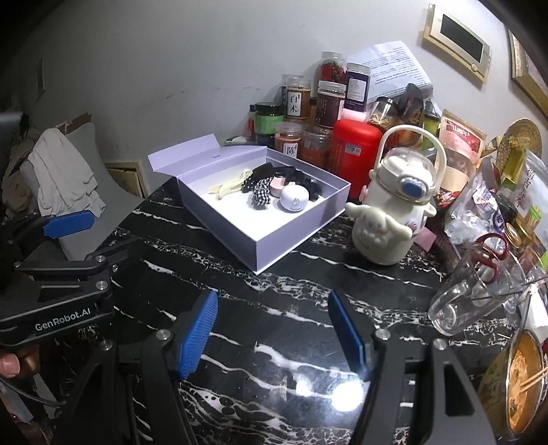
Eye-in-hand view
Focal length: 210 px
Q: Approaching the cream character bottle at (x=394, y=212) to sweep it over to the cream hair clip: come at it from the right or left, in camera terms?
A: right
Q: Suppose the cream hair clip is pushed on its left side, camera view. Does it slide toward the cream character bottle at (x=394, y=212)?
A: yes
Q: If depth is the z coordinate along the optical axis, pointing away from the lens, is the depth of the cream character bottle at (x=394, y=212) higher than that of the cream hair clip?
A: no
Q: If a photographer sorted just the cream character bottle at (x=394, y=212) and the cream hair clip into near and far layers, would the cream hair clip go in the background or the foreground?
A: the background
